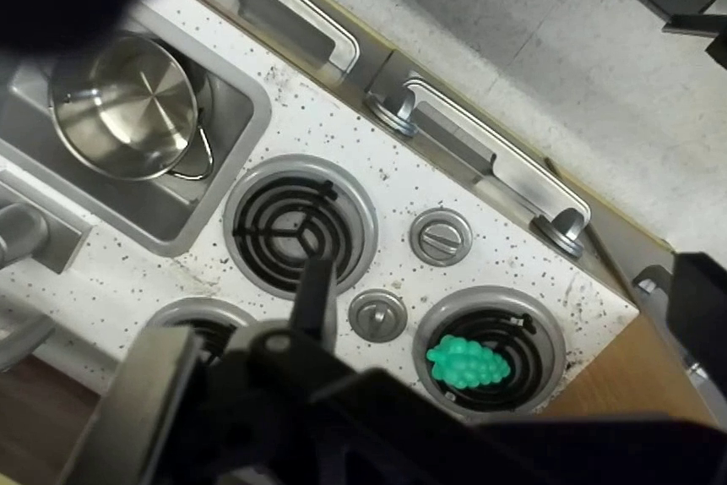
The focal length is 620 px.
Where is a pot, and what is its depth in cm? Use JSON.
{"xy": [125, 108], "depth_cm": 55.4}
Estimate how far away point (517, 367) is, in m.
0.551
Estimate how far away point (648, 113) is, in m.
1.046
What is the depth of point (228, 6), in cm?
54.8
